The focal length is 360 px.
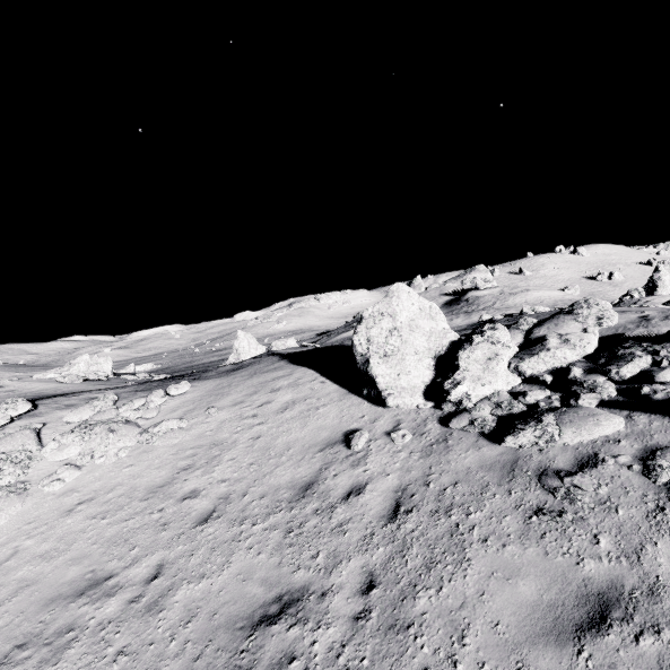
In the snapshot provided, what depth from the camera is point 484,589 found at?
4833mm

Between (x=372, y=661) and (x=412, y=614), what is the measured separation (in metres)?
0.74

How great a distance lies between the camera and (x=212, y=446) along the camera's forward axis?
10.6 meters

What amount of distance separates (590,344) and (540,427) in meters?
3.53

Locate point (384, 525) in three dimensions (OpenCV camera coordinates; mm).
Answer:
(873, 3354, 6410)

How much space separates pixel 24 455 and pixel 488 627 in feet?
44.9

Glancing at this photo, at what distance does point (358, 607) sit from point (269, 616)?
1.37 m

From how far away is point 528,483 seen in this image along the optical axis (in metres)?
6.15

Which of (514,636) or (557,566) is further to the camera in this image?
(557,566)

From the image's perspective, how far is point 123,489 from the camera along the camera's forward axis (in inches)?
379

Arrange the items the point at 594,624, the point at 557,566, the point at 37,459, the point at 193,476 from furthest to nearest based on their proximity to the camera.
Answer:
the point at 37,459 > the point at 193,476 > the point at 557,566 > the point at 594,624

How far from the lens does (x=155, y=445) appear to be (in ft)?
37.6

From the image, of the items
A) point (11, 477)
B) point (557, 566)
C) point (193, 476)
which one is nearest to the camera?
point (557, 566)

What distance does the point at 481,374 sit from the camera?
9.15 metres

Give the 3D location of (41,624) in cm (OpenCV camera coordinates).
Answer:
(-507, 501, 638)

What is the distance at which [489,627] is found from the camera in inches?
174

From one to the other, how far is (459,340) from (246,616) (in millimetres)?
8288

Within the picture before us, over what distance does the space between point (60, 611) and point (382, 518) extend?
593 centimetres

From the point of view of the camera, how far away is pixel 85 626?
20.2 feet

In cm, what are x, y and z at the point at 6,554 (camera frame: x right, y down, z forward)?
(-740, 495, 828)

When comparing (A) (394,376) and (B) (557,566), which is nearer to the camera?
(B) (557,566)

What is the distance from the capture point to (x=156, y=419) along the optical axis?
44.5 ft

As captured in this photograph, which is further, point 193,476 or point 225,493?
point 193,476
